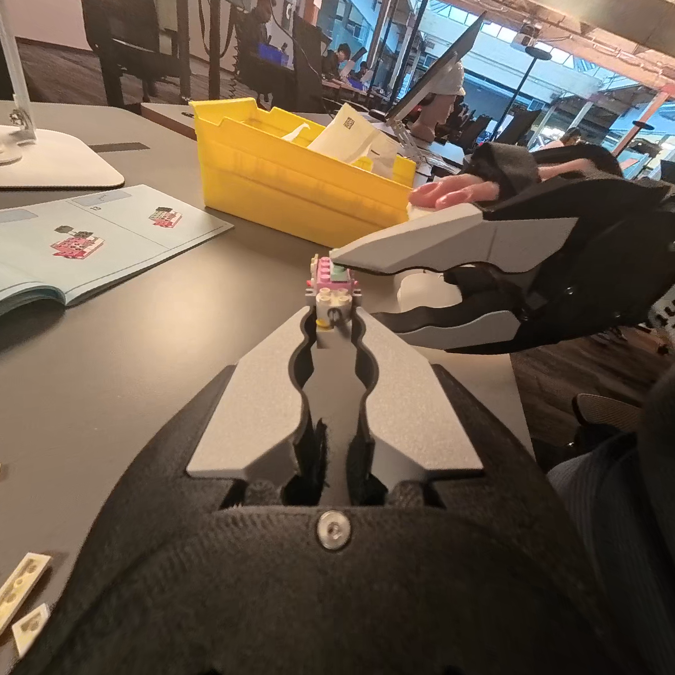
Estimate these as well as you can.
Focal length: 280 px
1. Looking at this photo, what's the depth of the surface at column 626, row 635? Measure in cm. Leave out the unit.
16.4
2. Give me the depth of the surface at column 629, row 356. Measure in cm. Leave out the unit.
217.8
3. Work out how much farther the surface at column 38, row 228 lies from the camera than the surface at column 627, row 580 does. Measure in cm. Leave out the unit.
5.8
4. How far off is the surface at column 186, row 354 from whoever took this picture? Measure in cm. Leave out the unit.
19.5
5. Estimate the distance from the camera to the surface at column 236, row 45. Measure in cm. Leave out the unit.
298.0
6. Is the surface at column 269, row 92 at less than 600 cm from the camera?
Yes
